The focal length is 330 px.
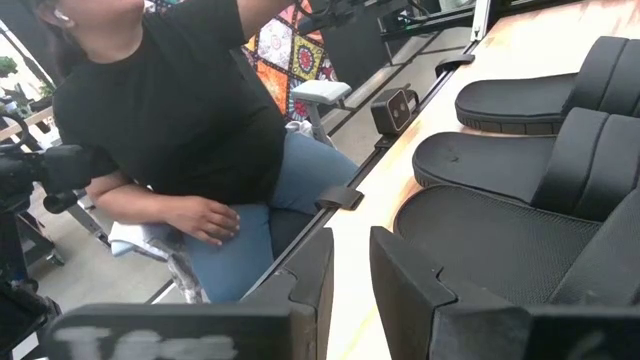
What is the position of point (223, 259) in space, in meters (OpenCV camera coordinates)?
(-0.171, 0.140, 0.581)

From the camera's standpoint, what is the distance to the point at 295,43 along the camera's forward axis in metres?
2.215

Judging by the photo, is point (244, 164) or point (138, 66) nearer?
point (138, 66)

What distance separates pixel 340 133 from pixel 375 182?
189.2 centimetres

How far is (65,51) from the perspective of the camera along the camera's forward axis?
0.495 metres

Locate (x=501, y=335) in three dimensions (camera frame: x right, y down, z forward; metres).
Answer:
(0.024, 0.020, 0.041)

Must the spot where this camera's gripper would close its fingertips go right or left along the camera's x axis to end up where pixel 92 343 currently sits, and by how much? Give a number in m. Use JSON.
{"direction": "left", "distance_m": 0.036}

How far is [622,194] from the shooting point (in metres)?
0.195

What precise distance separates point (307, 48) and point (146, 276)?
179.2 cm

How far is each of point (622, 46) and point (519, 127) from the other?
102 mm

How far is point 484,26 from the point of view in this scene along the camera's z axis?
1.977 feet

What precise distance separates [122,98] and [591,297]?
600mm

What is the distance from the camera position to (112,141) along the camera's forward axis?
0.525 metres

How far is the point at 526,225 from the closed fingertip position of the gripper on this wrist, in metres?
0.174

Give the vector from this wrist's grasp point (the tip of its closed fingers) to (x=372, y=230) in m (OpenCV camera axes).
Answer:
(0.006, -0.003, -0.006)

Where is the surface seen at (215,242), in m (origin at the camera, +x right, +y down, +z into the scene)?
(-0.186, 0.110, 0.581)

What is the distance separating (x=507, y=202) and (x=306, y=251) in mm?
212

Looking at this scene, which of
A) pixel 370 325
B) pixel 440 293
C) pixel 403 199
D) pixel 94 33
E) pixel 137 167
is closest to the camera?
pixel 440 293

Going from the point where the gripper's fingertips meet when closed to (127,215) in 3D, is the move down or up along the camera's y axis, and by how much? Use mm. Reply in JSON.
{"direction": "down", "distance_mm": 42}

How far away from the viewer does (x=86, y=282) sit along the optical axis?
2025 mm

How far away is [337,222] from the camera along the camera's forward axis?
0.334 metres

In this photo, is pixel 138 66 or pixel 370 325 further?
pixel 138 66

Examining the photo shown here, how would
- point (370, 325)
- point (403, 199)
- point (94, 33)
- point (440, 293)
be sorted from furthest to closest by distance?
1. point (94, 33)
2. point (403, 199)
3. point (370, 325)
4. point (440, 293)

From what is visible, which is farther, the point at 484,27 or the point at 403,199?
the point at 484,27

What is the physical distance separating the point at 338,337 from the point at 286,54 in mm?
2189

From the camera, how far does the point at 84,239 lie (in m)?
2.563

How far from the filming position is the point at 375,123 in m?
0.423
